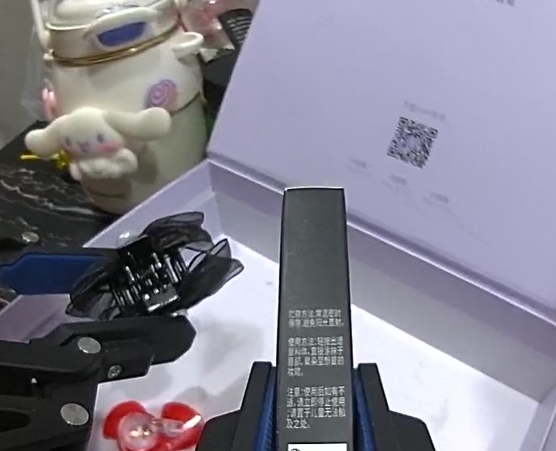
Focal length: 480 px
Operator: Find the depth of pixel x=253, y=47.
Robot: 25.0cm
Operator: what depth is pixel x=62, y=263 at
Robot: 16.1cm
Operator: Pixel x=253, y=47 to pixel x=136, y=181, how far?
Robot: 10.8cm
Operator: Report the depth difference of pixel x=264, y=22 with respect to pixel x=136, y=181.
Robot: -4.1cm
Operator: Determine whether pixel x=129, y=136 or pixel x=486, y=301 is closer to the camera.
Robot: pixel x=486, y=301
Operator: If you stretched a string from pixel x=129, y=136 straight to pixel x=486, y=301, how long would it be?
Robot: 19.9cm
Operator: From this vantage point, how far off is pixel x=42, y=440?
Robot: 8.8cm
